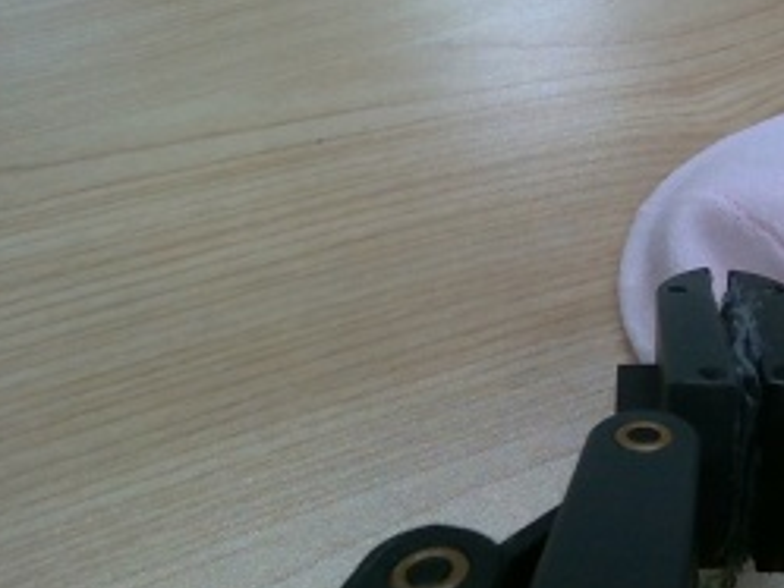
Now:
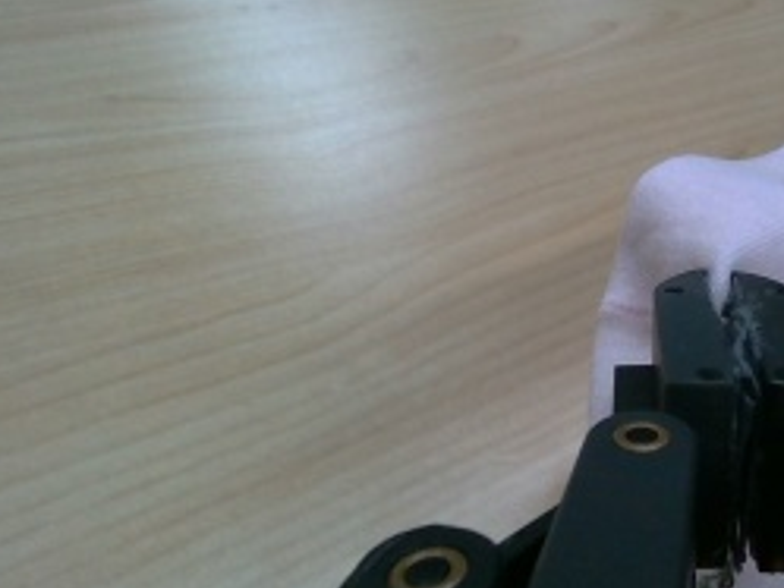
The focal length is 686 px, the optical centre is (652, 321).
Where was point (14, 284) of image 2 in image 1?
[363, 352]
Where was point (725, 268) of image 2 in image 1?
moved
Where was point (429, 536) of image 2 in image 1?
on the gripper
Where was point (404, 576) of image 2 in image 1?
on the gripper
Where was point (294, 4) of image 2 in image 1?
out of view
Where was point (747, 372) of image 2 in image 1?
on the gripper
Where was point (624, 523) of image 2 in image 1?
on the gripper
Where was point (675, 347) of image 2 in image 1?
on the gripper
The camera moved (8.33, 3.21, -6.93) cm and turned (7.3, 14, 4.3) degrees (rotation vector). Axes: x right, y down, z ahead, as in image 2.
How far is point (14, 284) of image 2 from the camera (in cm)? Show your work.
Same point in image 1: (363, 352)
Lens distortion: small
Without the rotation = (363, 352) rotated by (-7.3, -14, -4.3) degrees = (138, 485)
Disparity in y = 485 - 284 = 201 px
Pixels from centre = 485 - 321 = 164 px
Depth = (focal length * move down - pixels from centre * move ahead) / disparity = (686 * 3.21 - 164 * (-6.93)) / 201 = (2202.06 - (-1136.52)) / 201 = 3338.58 / 201 = 16.6 cm
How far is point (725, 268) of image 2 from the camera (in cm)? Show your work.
Same point in image 1: it moved, so can't triangulate
Depth by eye ≈ 10.0 cm
